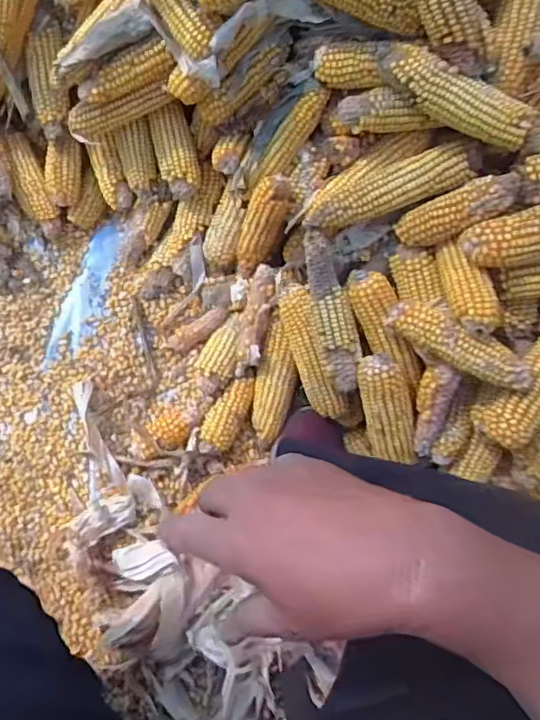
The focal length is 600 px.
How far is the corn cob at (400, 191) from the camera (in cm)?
65.1
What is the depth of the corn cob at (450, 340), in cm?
61.4
